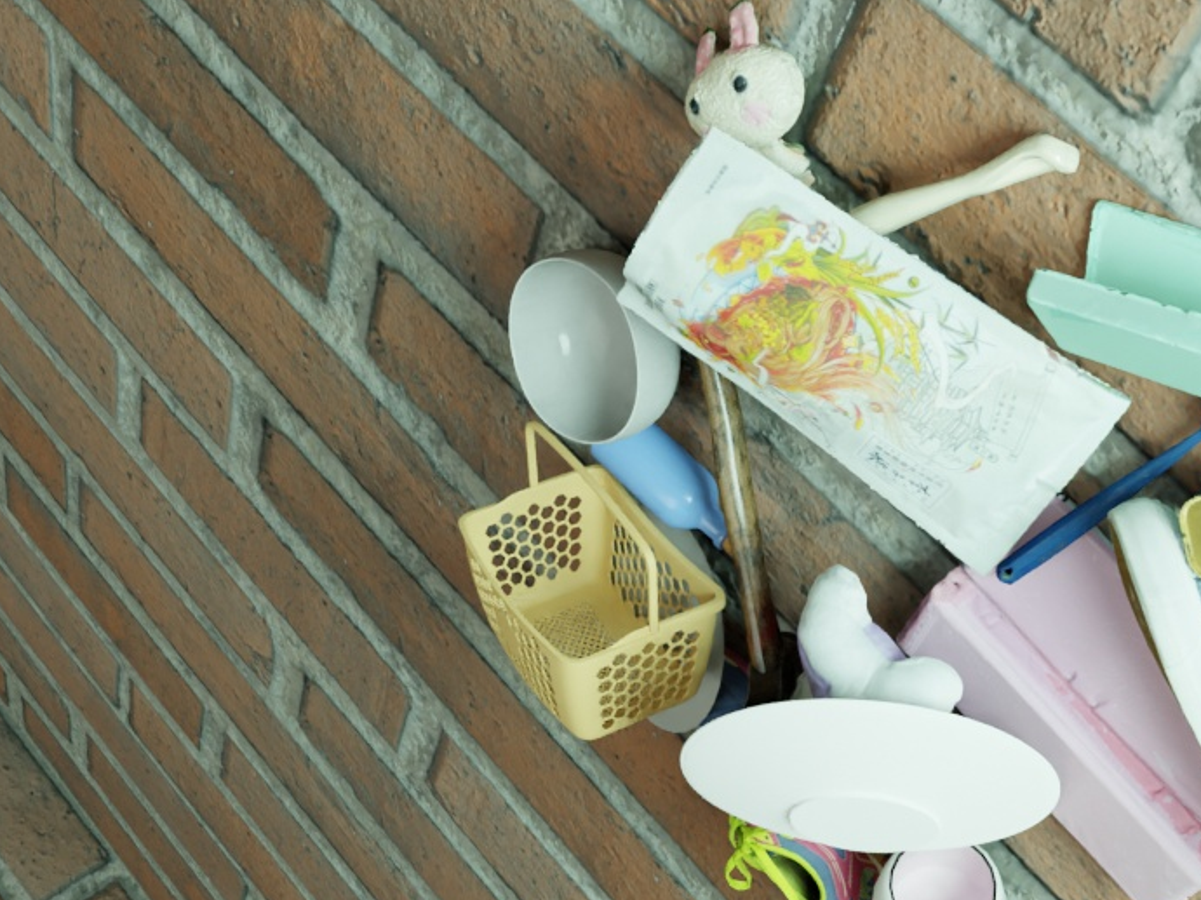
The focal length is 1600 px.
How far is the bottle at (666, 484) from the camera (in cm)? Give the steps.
Edges: (614, 439), (721, 542)
Real size: about 10.5 cm
Apparent size = sqrt((721 - 614)^2 + (542 - 439)^2) = 149 px
Depth = focal length * real size / apparent size = 1600 * 10.5 / 149 = 112.8 cm
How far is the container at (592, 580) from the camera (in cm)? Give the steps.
Edges: (495, 503), (689, 701)
Real size: about 19.3 cm
Apparent size = sqrt((689 - 495)^2 + (701 - 503)^2) = 277 px
Depth = focal length * real size / apparent size = 1600 * 19.3 / 277 = 111.5 cm
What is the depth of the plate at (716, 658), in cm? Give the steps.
Edges: (684, 529), (688, 733)
Real size: about 15.3 cm
Apparent size = sqrt((688 - 684)^2 + (733 - 529)^2) = 204 px
Depth = focal length * real size / apparent size = 1600 * 15.3 / 204 = 120.0 cm
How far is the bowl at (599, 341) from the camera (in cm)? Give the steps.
Edges: (593, 250), (593, 444)
Real size: about 13.3 cm
Apparent size = 444 - 250 = 194 px
Depth = focal length * real size / apparent size = 1600 * 13.3 / 194 = 109.7 cm
